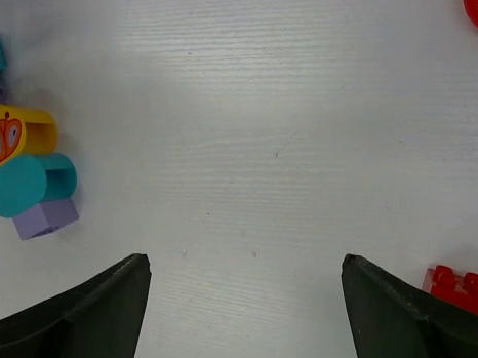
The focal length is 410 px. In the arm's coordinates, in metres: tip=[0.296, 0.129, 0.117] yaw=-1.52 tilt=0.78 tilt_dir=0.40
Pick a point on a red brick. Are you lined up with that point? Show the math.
Red brick: pixel (459, 290)
Where the gripper would land if lowered straight down: (305, 215)
Offset right in the picture ≈ 0.086 m
Offset up in the picture ≈ -0.032 m
Picture right, in the arm's axes = (cos(yaw), sin(yaw)) = (cos(-1.52), sin(-1.52)) = (0.051, -0.999)
Picture up, in the arm's axes = (-sin(yaw), cos(yaw)) = (0.999, 0.051)
Move = offset right × picture right + offset up × picture up = 0.086 × (0.051, -0.999) + (-0.032) × (0.999, 0.051) = (-0.028, -0.088) m
New position = tip + move = (0.296, 0.129) + (-0.028, -0.088) = (0.268, 0.041) m
Length of the move = √((-0.028)² + (-0.088)²) = 0.092 m
Lined up (within 0.02 m)? 0.092 ≥ 0.02, so no
